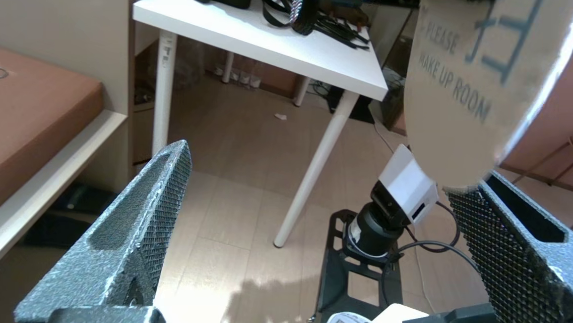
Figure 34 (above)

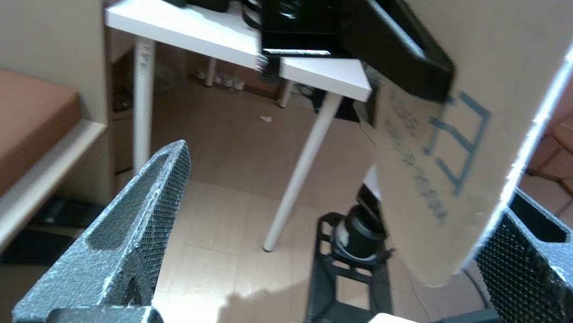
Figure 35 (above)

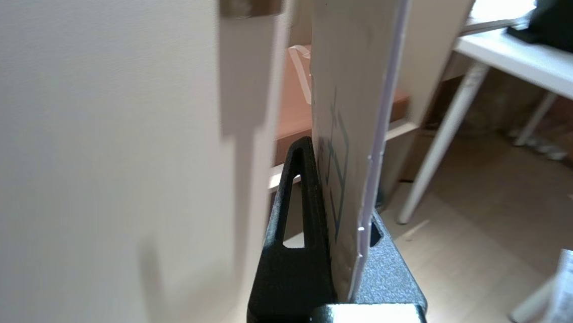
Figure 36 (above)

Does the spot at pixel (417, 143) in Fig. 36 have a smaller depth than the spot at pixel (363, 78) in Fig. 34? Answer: no
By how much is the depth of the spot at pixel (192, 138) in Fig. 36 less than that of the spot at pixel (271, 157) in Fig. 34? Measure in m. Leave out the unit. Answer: 1.136
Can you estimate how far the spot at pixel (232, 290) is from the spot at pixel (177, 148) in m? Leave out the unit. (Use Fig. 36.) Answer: 0.426
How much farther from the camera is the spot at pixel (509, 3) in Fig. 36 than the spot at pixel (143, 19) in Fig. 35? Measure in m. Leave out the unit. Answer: 0.366
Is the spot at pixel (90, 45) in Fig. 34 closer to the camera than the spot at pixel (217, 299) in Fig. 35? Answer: yes
